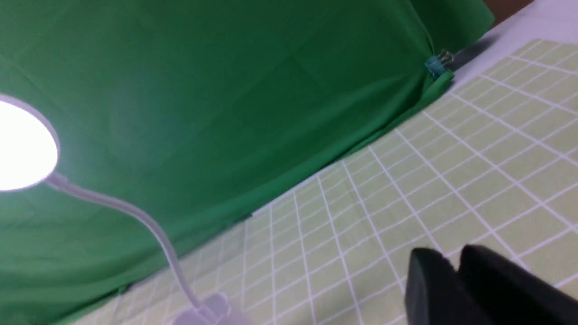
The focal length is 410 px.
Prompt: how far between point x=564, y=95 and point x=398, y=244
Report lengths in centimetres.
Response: Around 25.4 centimetres, point to point.

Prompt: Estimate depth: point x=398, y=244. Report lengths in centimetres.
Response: Depth: 43.1 centimetres.

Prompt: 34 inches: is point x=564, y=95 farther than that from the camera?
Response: no

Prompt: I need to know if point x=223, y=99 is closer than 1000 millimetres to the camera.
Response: yes

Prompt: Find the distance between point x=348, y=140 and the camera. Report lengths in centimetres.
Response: Approximately 66.0 centimetres.

